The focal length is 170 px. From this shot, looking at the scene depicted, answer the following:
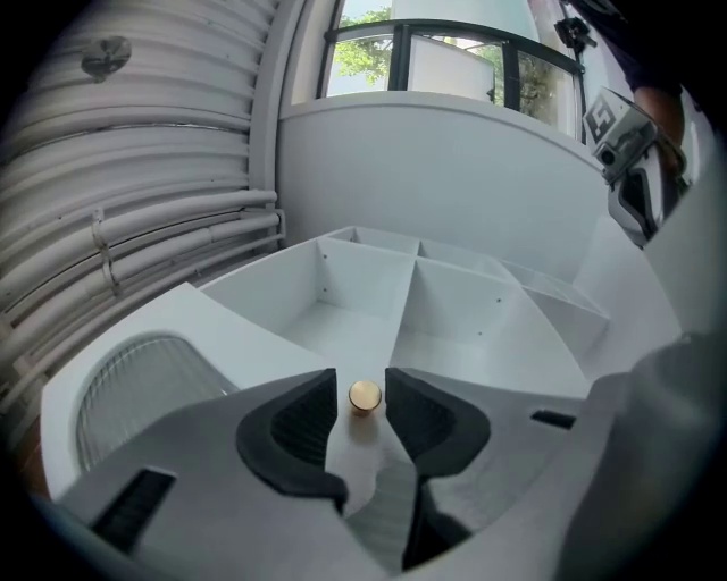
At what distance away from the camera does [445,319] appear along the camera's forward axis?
50.3cm

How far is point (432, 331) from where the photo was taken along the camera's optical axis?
1.757 feet

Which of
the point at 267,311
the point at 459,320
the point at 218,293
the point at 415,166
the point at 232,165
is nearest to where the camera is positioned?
the point at 218,293

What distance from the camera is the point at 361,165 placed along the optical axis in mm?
904

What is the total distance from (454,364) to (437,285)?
0.777ft

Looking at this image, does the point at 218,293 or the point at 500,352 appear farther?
the point at 500,352

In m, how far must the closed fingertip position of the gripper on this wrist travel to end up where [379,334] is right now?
0.427

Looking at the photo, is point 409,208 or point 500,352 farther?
point 409,208

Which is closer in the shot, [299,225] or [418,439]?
[418,439]

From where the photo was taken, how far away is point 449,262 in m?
0.690

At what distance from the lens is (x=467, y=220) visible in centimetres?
83.7

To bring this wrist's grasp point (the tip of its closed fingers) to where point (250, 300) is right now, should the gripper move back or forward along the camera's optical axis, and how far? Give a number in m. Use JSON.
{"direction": "forward", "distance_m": 0.227}

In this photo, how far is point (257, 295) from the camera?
0.355m

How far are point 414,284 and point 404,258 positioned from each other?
3.19 inches

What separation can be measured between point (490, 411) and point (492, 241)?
3.582ft

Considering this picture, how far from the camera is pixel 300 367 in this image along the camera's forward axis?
12.0cm

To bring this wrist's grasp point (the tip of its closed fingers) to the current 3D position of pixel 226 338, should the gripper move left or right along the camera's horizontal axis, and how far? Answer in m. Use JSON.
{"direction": "left", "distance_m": 0.140}

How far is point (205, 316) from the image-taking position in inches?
6.02

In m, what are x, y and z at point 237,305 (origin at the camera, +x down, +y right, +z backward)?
(0.036, -0.257, -0.306)

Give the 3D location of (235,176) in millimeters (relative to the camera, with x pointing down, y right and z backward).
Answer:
(-833, -947, -966)

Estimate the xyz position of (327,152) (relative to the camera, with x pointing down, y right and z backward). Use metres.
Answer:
(-0.878, -0.229, -0.928)

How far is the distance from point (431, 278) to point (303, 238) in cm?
109.7

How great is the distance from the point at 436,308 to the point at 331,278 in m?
0.359

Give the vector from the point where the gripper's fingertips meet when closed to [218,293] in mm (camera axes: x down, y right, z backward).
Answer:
(-44, -273, -150)

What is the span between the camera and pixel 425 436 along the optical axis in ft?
0.202

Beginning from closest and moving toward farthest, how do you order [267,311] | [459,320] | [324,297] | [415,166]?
[267,311]
[459,320]
[324,297]
[415,166]

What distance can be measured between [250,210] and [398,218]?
3.523ft
